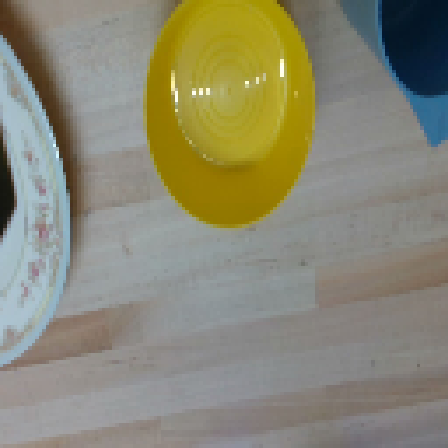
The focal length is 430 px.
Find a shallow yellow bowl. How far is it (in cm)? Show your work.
Position in the image: (232, 106)
Endpoints: (148, 113), (313, 113)
Span in pixels = 313 − 148 = 165 px
Actual span ≈ 11.8 cm
Distance from the camera = focal length × actual span ÷ span in pixels = 430 × 11.8 ÷ 165 = 30.8 cm
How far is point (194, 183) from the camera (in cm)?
32.8
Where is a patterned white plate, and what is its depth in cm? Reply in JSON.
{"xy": [36, 246], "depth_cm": 36.7}
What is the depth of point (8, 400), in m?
0.44
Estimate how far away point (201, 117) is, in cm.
33.3
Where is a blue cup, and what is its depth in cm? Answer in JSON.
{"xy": [425, 29], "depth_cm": 28.8}
